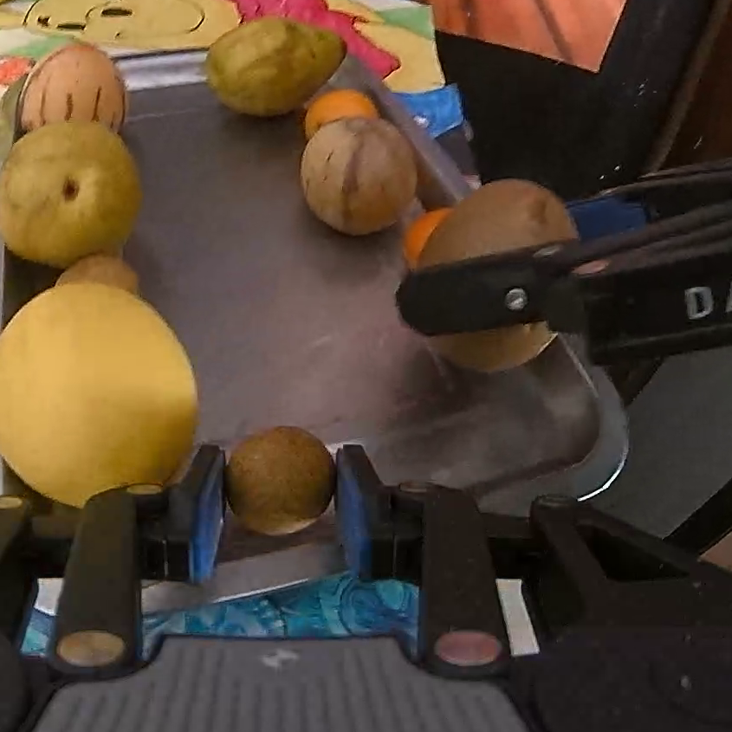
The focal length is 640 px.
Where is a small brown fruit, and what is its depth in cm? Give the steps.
Position in the image: (278, 491)
Endpoints: (279, 426), (279, 535)
Apparent size = 535 - 426 = 109 px
Actual size ≈ 2.7 cm
Distance from the camera = focal length · actual size / apparent size = 640 · 2.7 / 109 = 15.9 cm
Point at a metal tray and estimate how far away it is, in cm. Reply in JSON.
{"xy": [274, 311], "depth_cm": 22.9}
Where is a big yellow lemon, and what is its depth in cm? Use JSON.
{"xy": [88, 388], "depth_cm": 14.3}
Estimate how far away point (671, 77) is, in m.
0.769
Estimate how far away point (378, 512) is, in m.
0.111
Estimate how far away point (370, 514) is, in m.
0.110
